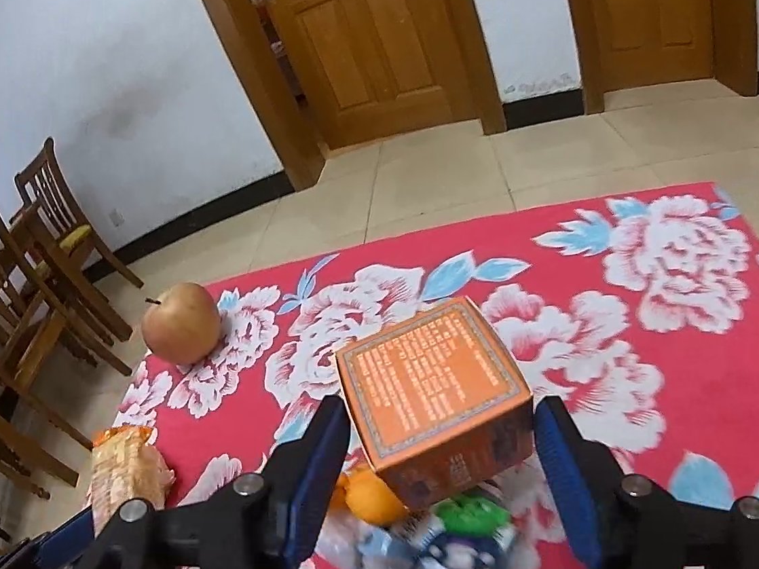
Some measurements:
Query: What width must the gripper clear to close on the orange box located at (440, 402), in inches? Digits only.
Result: 1.8
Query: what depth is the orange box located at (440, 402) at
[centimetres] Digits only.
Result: 11.0
